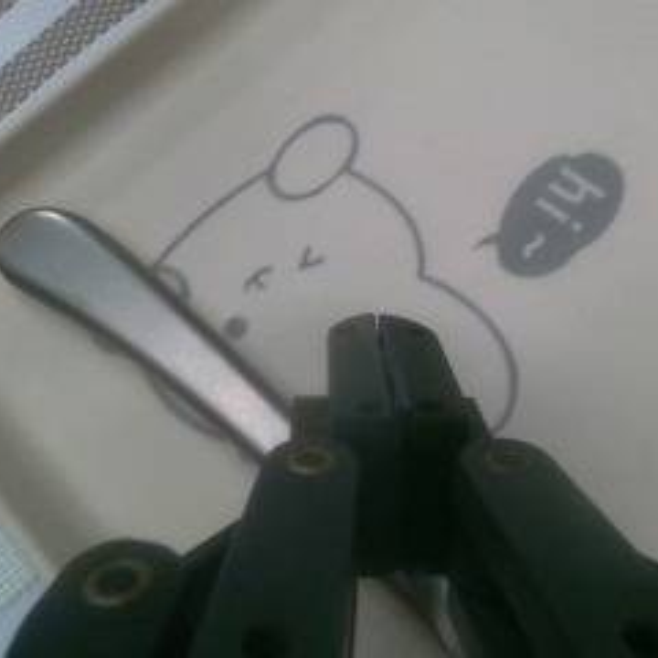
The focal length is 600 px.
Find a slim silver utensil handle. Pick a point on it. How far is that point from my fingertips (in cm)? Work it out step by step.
Where the fingertips would meet: at (369, 368), depth ≈ 11.4 cm
Slim silver utensil handle: at (61, 259), depth ≈ 11.8 cm
Ahead = object depth - fingertip depth = 11.8 - 11.4 = 0.4 cm
Right of the fingertips ≈ -6.0 cm
Down from the fingertips ≈ -2.1 cm
Total distance = √(ahead² + right² + down²) = √(0.4² + (-6.0)² + (-2.1)²) = 6.4 cm
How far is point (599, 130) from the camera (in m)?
0.124
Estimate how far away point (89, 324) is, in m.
0.116
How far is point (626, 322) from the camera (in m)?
0.116
